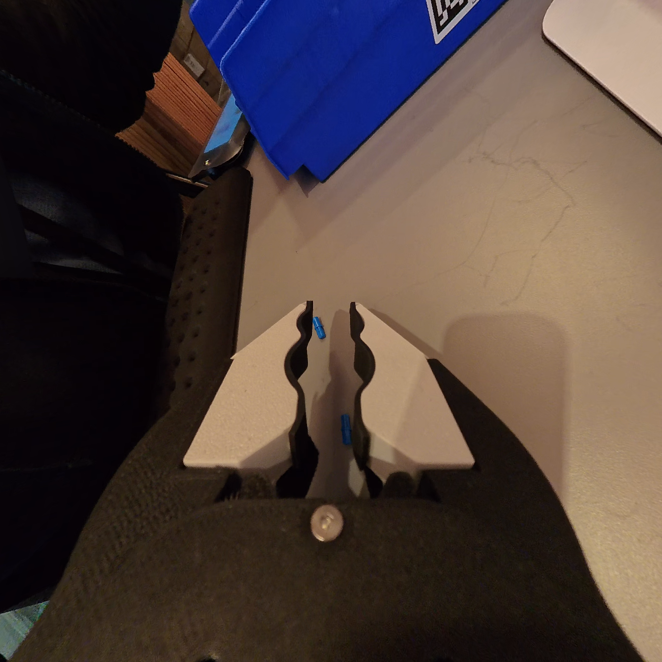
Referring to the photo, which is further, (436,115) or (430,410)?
(436,115)

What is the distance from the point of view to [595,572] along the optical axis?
92 mm

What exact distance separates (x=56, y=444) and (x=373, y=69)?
33.6cm

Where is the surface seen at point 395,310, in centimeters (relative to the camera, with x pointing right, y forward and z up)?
(3.8, 16.4, 1.2)

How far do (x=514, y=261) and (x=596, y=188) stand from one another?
4.5 centimetres

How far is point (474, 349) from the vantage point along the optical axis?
13.4cm

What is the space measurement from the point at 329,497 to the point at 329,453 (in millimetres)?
22

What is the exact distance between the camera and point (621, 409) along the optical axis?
10.1 centimetres

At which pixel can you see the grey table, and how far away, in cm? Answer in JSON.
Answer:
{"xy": [465, 214], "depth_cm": 15.7}

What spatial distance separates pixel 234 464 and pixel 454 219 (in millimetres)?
165

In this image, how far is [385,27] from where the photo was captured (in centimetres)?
16.7

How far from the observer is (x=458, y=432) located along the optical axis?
2.77 inches

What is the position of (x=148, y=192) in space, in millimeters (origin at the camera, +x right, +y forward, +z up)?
(-197, 300, 149)

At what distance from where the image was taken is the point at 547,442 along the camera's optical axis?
10.9 cm

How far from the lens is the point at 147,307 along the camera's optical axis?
0.28 m

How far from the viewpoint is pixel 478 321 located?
5.38 inches

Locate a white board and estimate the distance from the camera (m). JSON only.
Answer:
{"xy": [609, 53], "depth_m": 0.137}

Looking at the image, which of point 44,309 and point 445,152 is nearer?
point 445,152

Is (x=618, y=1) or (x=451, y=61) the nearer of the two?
(x=618, y=1)

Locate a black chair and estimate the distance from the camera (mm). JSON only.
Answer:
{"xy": [89, 286], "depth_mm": 232}
